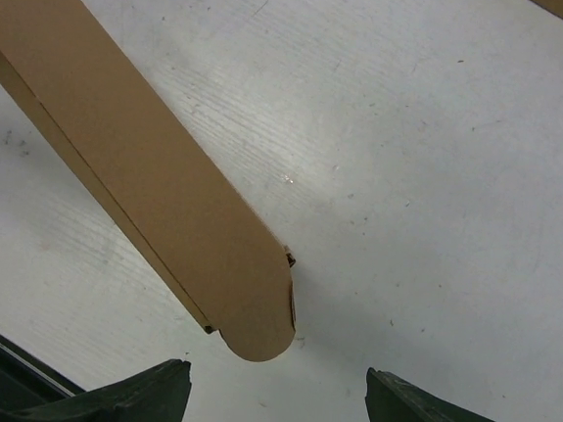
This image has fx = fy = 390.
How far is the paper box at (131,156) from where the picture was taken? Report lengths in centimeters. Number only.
15.3

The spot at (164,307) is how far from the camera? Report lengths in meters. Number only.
0.256

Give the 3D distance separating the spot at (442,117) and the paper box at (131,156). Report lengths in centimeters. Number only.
20.3

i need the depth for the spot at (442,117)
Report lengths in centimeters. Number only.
25.8

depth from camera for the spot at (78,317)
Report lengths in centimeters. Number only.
25.7

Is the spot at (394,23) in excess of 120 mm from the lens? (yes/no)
yes

